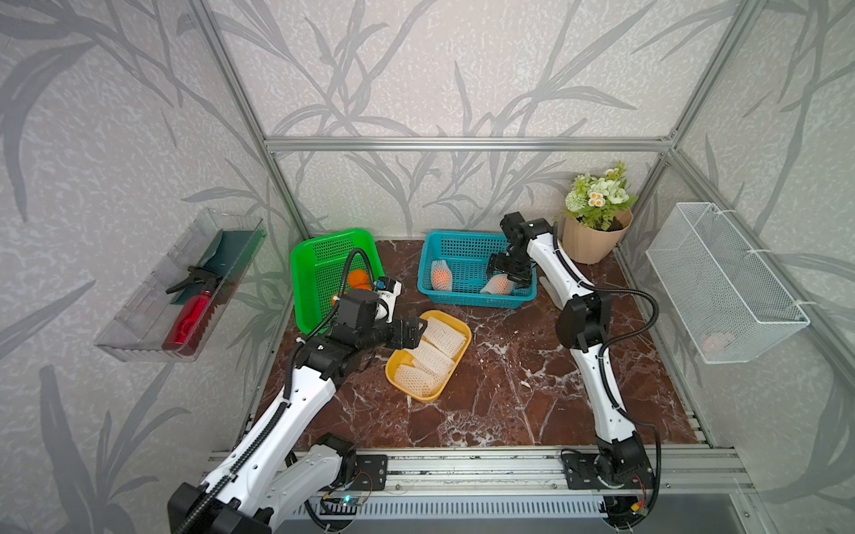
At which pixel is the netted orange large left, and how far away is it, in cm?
(441, 279), 102.7 cm
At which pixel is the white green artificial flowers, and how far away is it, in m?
(600, 201), 0.886 m
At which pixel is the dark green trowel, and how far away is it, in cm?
(239, 249), 70.4 cm
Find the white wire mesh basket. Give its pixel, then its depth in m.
(741, 313), 0.617 m
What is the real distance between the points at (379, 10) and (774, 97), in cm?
86.8
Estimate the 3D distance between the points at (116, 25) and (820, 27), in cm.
125.2
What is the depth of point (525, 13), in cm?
74.1
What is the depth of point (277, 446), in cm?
43.2
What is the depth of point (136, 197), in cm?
59.2
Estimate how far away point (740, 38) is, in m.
0.743
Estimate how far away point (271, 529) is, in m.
0.432
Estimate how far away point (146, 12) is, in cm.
61.0
